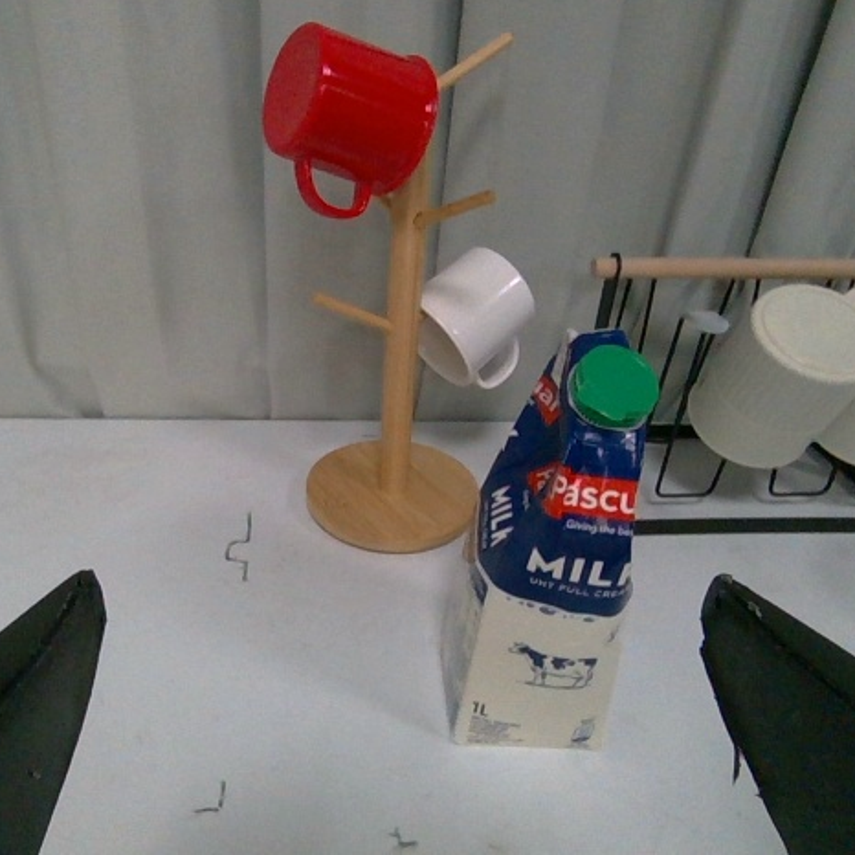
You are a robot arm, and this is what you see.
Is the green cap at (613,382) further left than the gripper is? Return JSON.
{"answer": false}
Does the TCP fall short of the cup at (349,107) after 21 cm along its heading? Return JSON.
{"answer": true}
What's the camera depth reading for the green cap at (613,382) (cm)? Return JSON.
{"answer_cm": 27.6}
